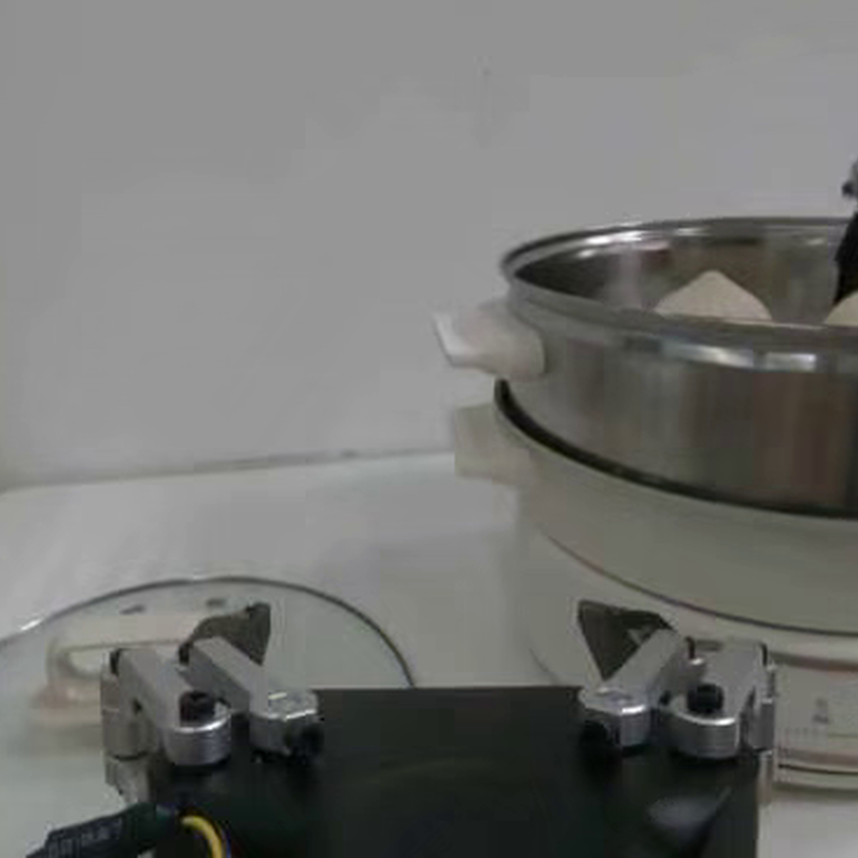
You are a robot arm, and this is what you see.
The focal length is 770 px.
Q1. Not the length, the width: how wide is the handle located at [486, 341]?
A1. about 4.2 centimetres

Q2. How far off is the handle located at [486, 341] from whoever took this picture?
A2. about 36.1 centimetres

